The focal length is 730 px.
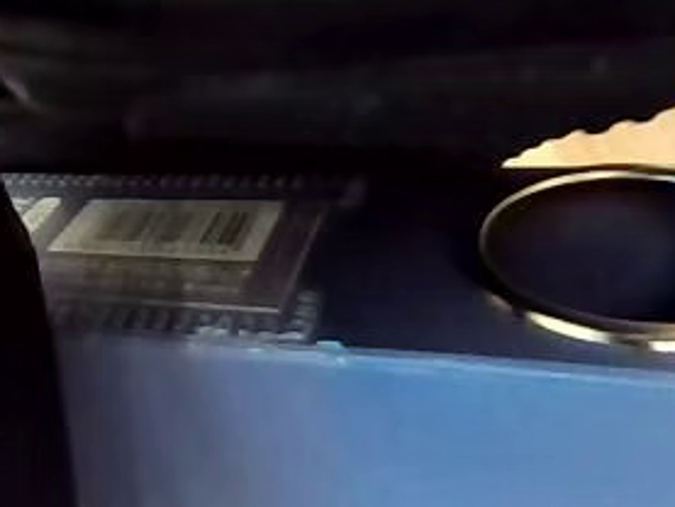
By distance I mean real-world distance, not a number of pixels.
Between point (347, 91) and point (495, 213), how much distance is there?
21mm

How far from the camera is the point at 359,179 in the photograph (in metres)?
0.083

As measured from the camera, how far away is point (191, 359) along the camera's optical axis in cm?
6.5

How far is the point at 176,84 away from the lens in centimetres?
5.9

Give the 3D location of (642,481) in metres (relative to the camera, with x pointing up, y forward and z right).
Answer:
(-0.019, 0.067, 0.025)

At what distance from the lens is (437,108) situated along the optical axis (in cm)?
6.8

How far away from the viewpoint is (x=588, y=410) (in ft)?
0.211

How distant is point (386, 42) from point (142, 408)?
38 mm

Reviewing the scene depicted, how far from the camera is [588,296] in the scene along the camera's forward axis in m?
0.075

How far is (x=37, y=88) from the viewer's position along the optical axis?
0.058 m

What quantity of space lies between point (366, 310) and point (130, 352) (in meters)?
0.022

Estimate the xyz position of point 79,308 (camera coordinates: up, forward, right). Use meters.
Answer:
(-0.005, 0.067, -0.025)

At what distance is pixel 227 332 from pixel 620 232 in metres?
0.038

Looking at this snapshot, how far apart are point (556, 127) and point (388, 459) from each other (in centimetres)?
3.4

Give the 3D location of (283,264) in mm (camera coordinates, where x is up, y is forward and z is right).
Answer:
(-1, 73, -5)

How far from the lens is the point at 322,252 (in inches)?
2.92

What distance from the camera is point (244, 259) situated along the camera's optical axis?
0.240 feet
